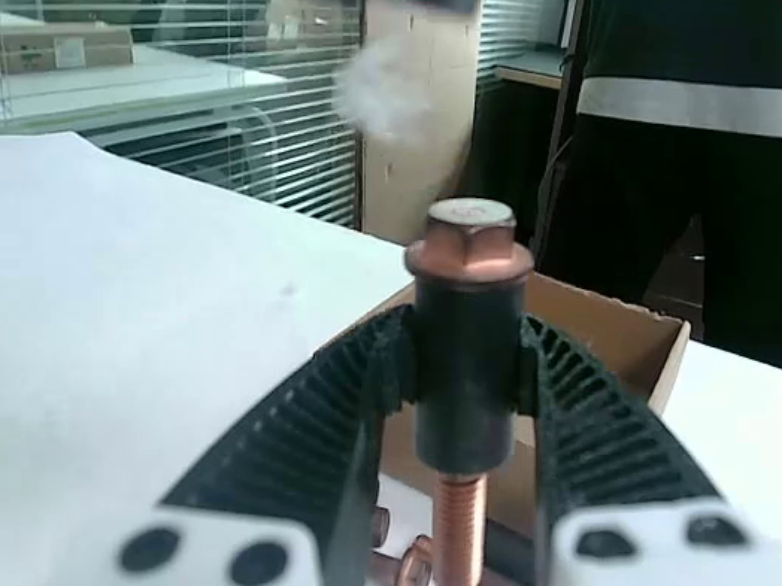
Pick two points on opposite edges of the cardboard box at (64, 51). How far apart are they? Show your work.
Real span ~ 5.2 cm
Endpoints: (64, 24), (65, 67)
Span in pixels = sqrt((65 - 64)**2 + (67 - 24)**2) = 43 px
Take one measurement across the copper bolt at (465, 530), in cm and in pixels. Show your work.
Real span ~ 1.1 cm
Endpoints: (435, 529), (484, 531)
Span in pixels = sqrt((484 - 435)**2 + (531 - 529)**2) = 49 px
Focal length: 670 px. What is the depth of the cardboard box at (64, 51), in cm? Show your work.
Depth = focal length * real span / span in pixels = 670 * 5.2 / 43 = 81.0 cm
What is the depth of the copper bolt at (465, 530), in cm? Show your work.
Depth = focal length * real span / span in pixels = 670 * 1.1 / 49 = 15.0 cm
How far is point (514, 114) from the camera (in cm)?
164.3
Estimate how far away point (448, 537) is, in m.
0.145
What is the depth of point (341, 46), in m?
1.049
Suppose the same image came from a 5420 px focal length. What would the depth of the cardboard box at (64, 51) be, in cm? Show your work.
Depth = focal length * real span / span in pixels = 5420 * 5.2 / 43 = 655.4 cm
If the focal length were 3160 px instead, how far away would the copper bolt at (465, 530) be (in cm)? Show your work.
Depth = focal length * real span / span in pixels = 3160 * 1.1 / 49 = 70.9 cm
